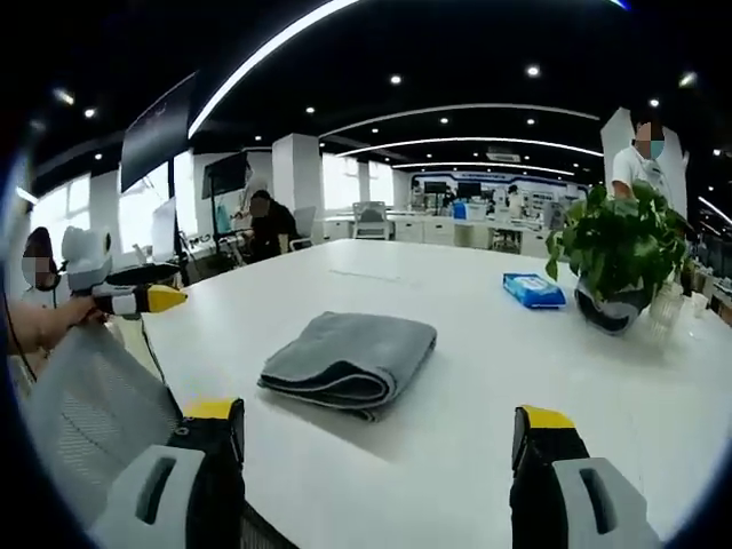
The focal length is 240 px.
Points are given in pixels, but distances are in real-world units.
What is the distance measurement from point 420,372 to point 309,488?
0.198 metres

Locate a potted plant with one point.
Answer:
(618,257)

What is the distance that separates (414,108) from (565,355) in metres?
4.510

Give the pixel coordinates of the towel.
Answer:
[351,357]

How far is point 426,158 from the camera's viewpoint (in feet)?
18.846

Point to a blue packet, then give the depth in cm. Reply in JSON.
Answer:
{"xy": [533, 291], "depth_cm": 45.4}

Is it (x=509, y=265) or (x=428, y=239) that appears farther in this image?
(x=428, y=239)

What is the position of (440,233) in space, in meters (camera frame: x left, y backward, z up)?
(-0.793, -2.766, 0.697)

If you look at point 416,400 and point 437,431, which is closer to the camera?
point 437,431

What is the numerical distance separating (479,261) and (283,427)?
2.844 feet

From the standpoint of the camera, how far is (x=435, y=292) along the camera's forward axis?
1.866 ft

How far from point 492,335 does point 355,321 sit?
0.229 metres

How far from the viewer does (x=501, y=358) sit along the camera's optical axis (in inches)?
12.09

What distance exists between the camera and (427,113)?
3569 mm

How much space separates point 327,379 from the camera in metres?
0.227

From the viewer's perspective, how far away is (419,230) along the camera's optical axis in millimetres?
2883

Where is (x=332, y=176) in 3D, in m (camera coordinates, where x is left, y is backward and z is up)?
(1.060, -5.475, 2.877)

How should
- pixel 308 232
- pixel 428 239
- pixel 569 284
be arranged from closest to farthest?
pixel 569 284, pixel 308 232, pixel 428 239

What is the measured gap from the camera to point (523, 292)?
47.1cm

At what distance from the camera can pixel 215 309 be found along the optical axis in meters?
0.509
